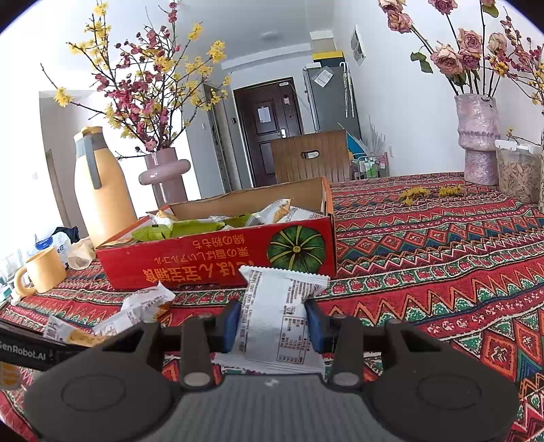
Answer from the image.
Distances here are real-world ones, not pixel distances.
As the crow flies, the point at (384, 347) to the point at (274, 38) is 441.4 centimetres.
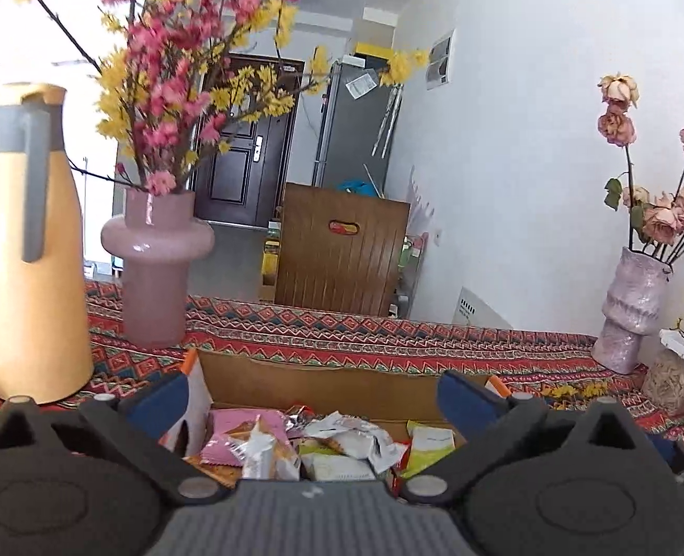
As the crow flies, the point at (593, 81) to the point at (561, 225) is 46.6 centimetres.
